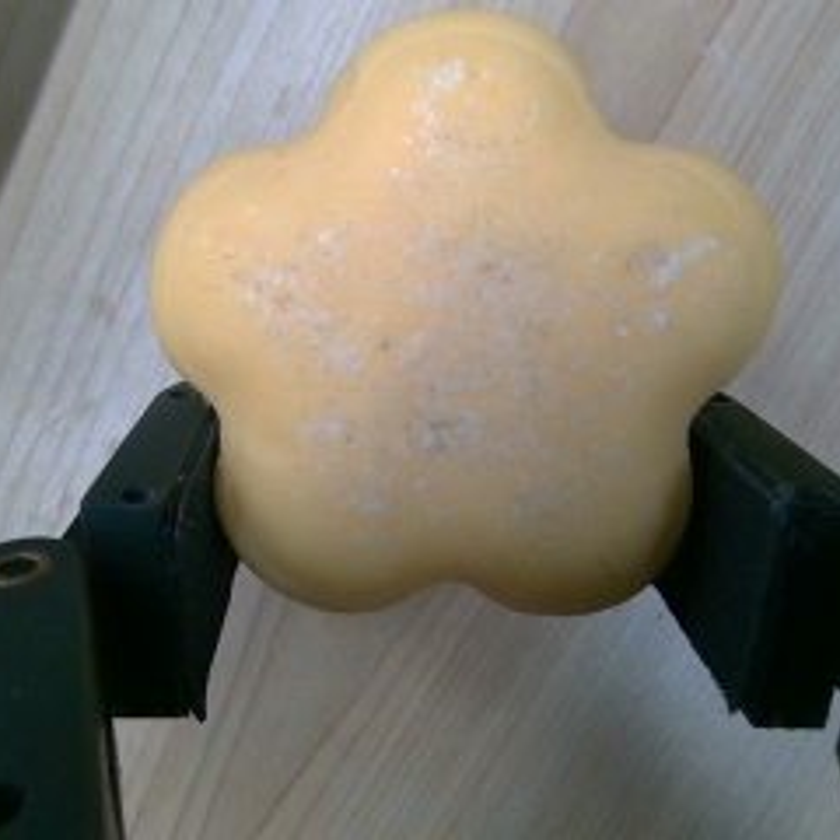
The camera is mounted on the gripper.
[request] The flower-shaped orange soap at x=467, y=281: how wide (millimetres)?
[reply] Looks like 52 mm.
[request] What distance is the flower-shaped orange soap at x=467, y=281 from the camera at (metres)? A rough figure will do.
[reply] Roughly 0.06 m.
